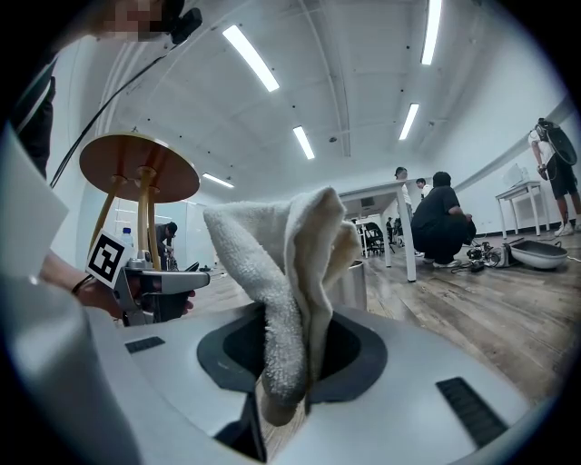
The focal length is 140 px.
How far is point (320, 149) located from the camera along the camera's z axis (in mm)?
4131

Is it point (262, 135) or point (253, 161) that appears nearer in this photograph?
point (262, 135)

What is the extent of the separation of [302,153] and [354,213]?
3.772 meters

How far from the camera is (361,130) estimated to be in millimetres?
3114

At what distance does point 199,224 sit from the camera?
4.419 meters

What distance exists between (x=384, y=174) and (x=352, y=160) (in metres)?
1.198

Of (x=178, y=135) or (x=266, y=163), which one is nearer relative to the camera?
(x=178, y=135)

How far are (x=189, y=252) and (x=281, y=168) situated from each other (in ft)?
14.750

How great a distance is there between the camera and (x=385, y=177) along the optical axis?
12.415 feet

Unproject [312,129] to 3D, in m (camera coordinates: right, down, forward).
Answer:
(0.585, -2.941, 3.313)

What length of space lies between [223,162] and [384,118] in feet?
17.308

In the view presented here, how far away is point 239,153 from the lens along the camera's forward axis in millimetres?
4046

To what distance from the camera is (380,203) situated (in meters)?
1.197

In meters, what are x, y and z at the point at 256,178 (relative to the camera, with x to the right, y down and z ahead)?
(-1.508, -2.328, 5.480)

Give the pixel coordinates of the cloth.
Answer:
(278,291)

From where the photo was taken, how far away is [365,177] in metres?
4.053

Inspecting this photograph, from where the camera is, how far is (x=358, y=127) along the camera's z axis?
3030 mm

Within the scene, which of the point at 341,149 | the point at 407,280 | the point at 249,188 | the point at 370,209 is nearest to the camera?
the point at 407,280
